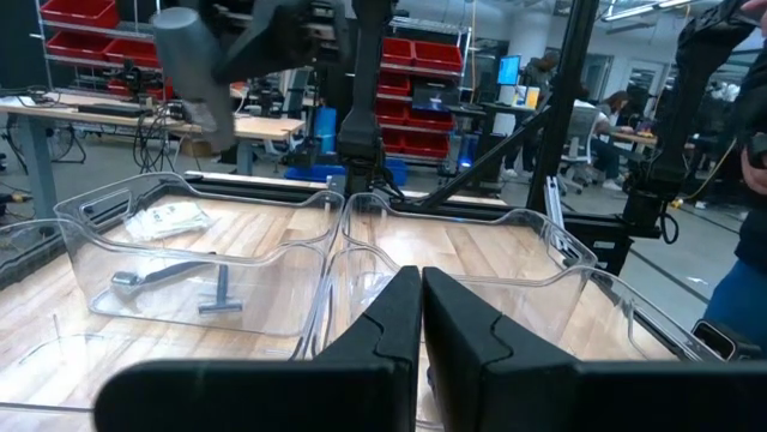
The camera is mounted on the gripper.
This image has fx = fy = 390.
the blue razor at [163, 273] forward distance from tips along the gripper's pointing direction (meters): 0.248
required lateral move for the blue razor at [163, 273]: left
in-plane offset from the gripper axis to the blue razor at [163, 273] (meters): left: 0.235 and down: 0.126
